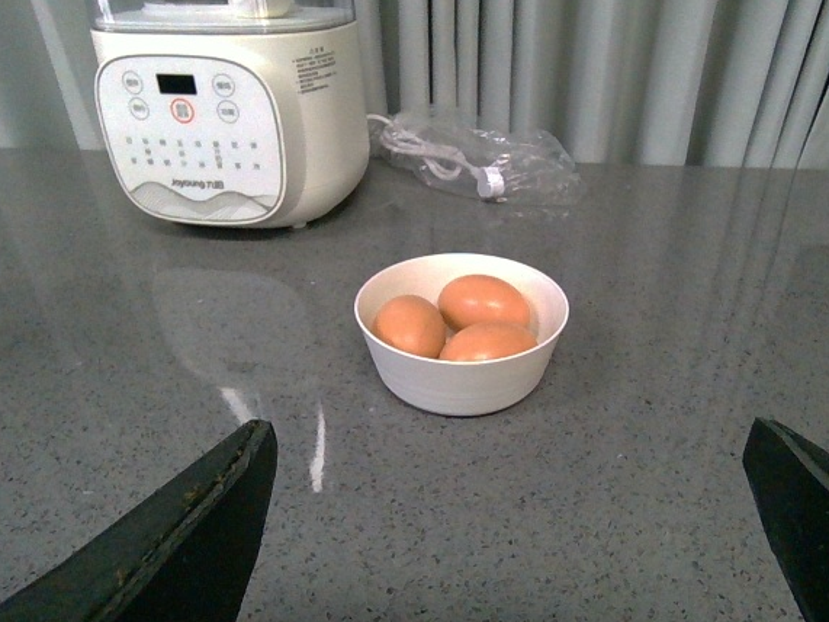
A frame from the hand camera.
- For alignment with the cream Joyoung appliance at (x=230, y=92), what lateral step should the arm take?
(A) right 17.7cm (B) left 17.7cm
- (B) left 17.7cm
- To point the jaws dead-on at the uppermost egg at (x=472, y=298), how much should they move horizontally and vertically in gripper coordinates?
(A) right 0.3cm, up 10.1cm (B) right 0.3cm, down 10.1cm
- (B) right 0.3cm, down 10.1cm
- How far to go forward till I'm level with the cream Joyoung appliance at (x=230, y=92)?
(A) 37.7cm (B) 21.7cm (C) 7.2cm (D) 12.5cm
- (A) 37.7cm
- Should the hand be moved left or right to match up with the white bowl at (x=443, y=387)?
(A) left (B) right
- (A) left
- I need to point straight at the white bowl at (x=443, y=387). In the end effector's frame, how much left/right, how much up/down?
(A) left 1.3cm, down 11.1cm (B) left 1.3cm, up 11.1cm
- (A) left 1.3cm, down 11.1cm
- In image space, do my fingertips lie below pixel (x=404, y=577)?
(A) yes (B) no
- (B) no
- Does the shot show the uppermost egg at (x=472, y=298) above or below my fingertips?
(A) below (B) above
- (B) above
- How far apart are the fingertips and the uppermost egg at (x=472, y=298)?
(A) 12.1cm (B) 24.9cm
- (B) 24.9cm
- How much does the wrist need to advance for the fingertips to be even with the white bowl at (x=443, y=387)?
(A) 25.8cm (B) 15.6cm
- (B) 15.6cm
